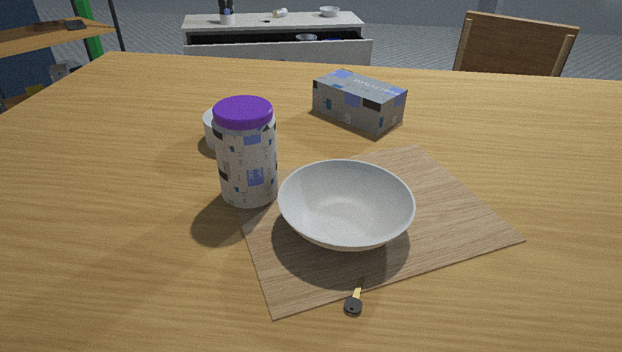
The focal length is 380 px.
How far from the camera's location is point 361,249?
1.450 feet

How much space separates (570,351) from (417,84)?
694 millimetres

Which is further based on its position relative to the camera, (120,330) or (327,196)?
(327,196)

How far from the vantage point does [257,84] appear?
0.929 meters

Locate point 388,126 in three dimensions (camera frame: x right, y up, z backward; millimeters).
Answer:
(154, 98, -756)

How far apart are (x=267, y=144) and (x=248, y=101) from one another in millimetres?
65

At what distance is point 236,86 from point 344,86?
29.2cm

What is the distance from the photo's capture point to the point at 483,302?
432 mm

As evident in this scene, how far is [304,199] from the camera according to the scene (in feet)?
1.795

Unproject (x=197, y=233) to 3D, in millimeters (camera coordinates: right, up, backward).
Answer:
(-152, -77, -512)

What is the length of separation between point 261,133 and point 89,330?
285 mm

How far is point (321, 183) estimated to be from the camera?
0.571 metres

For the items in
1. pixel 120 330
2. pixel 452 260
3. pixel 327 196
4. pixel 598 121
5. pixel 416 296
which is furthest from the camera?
pixel 598 121

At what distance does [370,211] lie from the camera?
545 mm

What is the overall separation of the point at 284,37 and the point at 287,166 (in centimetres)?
116.4

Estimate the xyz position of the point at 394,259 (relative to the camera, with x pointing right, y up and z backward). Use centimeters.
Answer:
(10.4, -10.5, -47.8)

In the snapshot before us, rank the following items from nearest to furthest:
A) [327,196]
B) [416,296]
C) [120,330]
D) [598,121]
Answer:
[120,330] → [416,296] → [327,196] → [598,121]

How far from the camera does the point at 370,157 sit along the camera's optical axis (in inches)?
26.37

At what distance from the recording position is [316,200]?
55.8 cm

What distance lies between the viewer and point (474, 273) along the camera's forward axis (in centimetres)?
46.6

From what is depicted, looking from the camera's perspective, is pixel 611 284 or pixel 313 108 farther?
pixel 313 108

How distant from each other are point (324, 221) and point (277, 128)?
28.7cm

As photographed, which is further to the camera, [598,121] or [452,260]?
[598,121]
